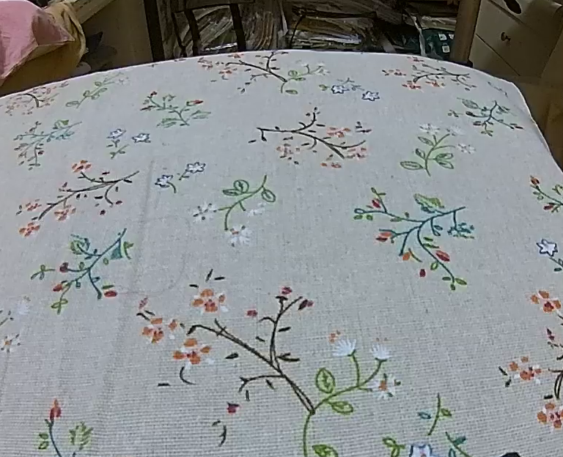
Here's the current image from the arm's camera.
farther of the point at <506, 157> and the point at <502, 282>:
point at <506, 157>
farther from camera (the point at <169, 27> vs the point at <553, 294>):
point at <169, 27>
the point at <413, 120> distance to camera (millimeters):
222
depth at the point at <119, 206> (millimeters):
180
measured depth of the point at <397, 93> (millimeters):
243
